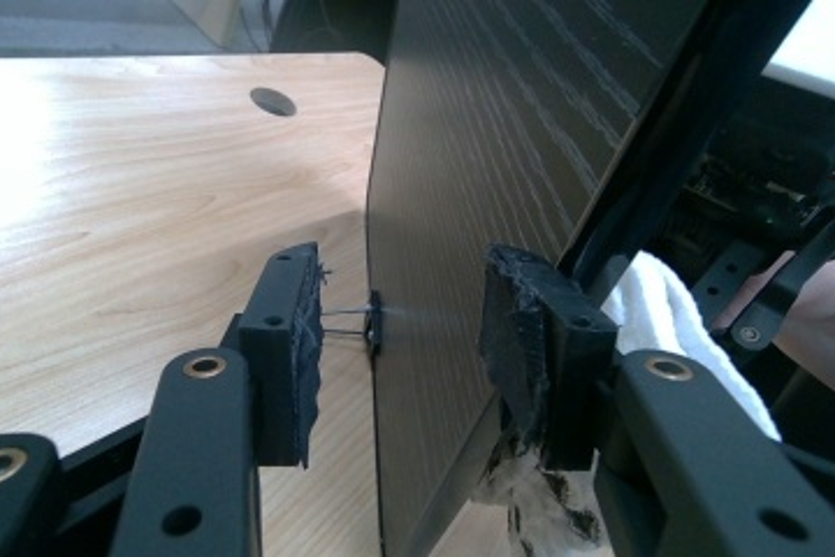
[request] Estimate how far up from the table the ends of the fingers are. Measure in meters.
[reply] 0.182 metres
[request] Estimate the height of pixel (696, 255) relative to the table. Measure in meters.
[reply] 0.193 metres
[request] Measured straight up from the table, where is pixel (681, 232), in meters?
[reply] 0.195 metres
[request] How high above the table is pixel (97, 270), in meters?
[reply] 0.000 metres
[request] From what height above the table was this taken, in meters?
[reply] 0.252 metres
